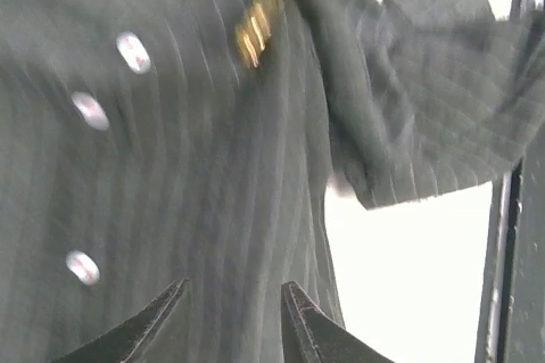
Which side of centre would the garment at (x=189, y=164) appear on in a copy of this photo wrongly mirrored left-to-right twice, left or right?
Answer: Left
If something struck the garment at (x=189, y=164) on its left as seen in the photo, would the garment at (x=189, y=164) move toward the middle or the edge of the frame?
Answer: The middle
To push the white button at (x=131, y=48) out of the shot without it ever being centred, should the camera turn right or left?
Answer: Right
Would you disagree or agree with calling it a mistake to say the white button at (x=131, y=48) is left of the gripper from the camera's view?
Answer: Disagree
